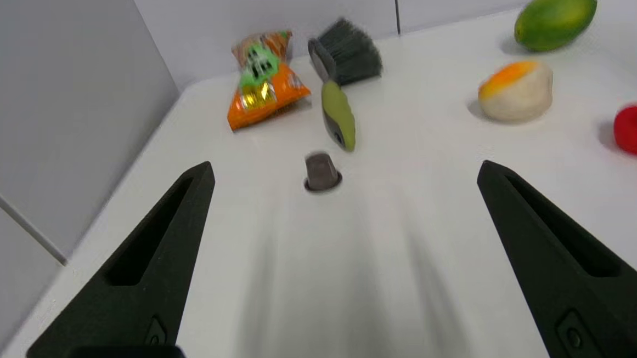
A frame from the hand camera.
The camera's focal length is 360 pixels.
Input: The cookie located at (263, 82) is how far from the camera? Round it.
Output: Looks like 17 in.
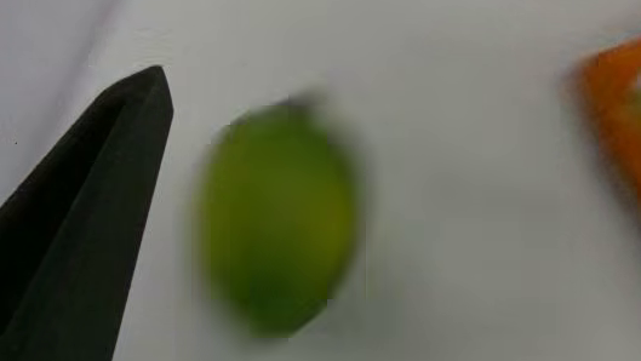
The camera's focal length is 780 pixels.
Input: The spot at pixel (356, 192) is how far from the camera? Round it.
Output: Looks like 12 in.
